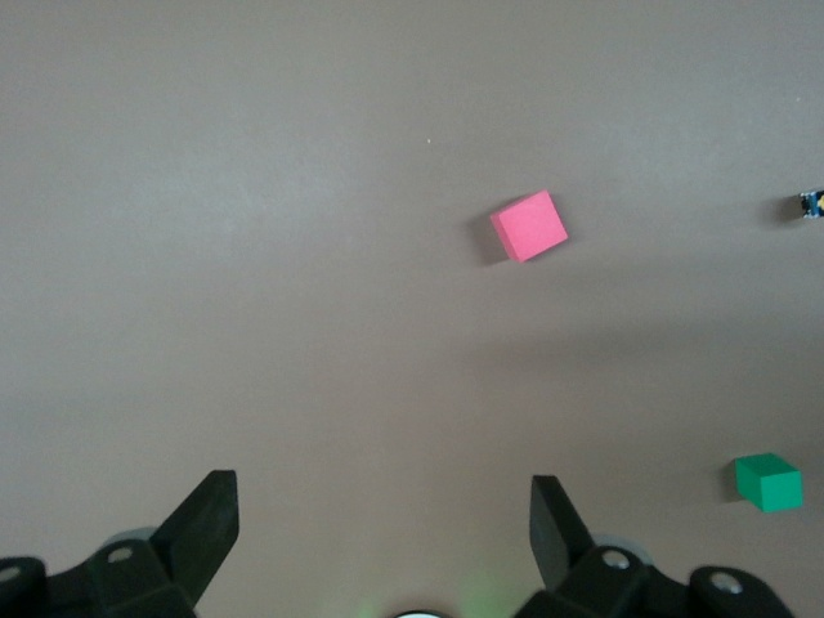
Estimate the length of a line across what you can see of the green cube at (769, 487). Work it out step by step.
Physical size: about 7.2 cm
Edge pixels: (766, 453), (772, 511)
Size in the image = sqrt((772 - 766)^2 + (511 - 453)^2) = 58 px
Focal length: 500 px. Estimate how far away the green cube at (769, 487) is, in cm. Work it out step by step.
Depth = focal length * physical size / size in the image = 500 * 7.2 / 58 = 62.1 cm
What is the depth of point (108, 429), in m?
0.65
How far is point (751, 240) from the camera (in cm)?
60.7
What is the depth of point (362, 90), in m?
0.57
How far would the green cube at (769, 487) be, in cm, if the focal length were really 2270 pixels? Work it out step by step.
Depth = focal length * physical size / size in the image = 2270 * 7.2 / 58 = 281.8 cm
